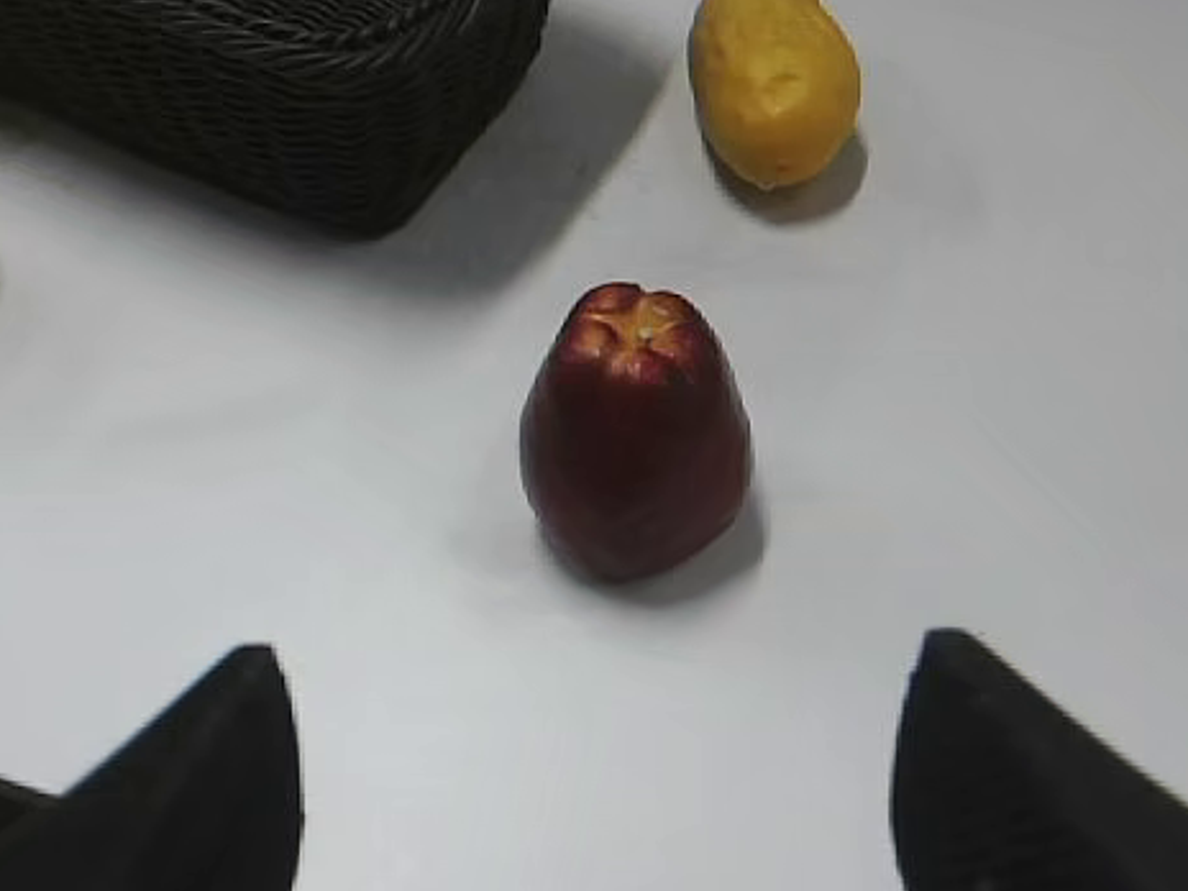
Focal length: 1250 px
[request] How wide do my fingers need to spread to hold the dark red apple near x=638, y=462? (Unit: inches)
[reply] Roughly 2.6 in.
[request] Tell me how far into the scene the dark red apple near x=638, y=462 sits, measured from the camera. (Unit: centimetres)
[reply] Roughly 34.0 cm.
